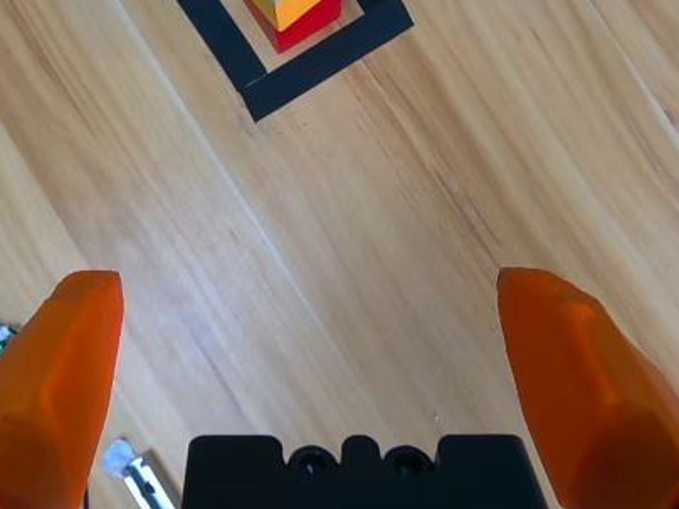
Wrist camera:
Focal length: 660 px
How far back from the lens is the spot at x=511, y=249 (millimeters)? 361 millimeters
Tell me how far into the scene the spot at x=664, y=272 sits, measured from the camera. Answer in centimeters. 36.5 centimeters
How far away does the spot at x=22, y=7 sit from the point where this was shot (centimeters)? 35.4 centimeters
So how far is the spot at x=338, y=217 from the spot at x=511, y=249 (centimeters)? 9.4 centimeters
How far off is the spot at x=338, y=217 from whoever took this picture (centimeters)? 35.8 centimeters
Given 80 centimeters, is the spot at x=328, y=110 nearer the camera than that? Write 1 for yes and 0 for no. 1
